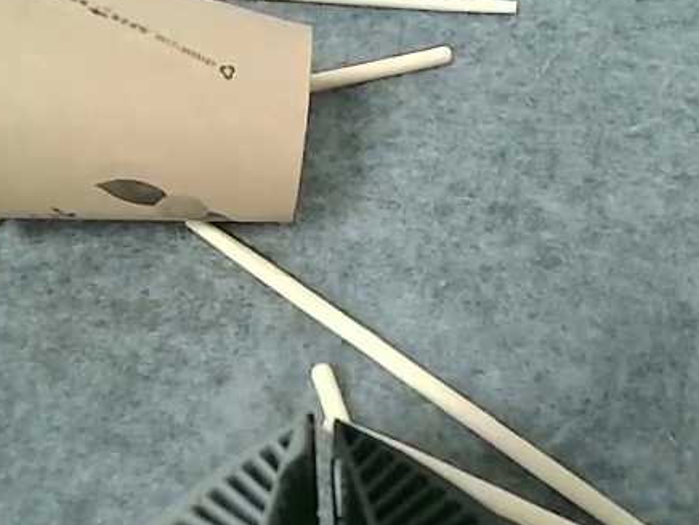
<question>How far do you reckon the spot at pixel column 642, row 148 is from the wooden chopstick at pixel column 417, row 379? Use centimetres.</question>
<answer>8.6</answer>
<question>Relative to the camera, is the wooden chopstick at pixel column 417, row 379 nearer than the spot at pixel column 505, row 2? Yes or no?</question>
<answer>Yes.</answer>
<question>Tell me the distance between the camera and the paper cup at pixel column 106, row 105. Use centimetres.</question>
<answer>14.1</answer>
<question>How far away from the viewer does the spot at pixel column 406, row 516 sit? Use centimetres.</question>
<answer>9.9</answer>
